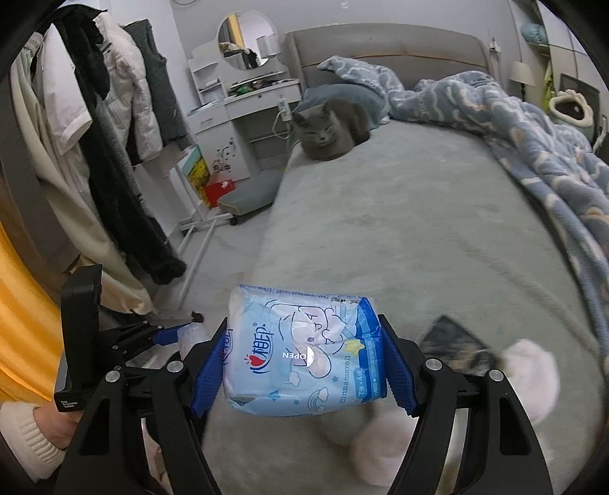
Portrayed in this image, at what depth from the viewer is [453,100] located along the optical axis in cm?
52.3

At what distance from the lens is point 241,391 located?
7.8cm

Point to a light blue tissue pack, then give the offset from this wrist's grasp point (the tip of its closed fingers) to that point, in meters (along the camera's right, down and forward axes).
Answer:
[305, 350], offset (-0.001, 0.002, -0.040)

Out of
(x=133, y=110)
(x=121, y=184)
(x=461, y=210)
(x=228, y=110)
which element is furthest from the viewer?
(x=228, y=110)

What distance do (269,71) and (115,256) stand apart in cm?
155.4

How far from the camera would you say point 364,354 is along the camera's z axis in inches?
3.59

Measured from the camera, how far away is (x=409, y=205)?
1.097 feet

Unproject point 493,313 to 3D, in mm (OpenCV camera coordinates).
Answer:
(192, 57, 174)

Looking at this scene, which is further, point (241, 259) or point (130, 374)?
point (241, 259)

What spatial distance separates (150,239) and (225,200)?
83.4 cm

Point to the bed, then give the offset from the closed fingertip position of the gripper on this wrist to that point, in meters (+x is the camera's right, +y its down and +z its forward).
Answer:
(419,229), offset (0.156, -0.074, 0.162)

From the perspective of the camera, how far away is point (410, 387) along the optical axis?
0.06m

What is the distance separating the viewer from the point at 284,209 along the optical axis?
1.392 feet

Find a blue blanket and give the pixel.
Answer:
(533, 141)

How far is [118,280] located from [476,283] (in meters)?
0.73

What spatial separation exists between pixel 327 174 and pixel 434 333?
39.7cm

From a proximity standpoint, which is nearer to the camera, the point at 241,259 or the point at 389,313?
the point at 389,313

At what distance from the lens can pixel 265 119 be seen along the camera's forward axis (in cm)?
146.9

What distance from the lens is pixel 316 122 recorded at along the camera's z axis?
480 millimetres

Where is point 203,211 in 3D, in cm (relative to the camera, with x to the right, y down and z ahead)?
(-64.2, -28.6, 138.1)
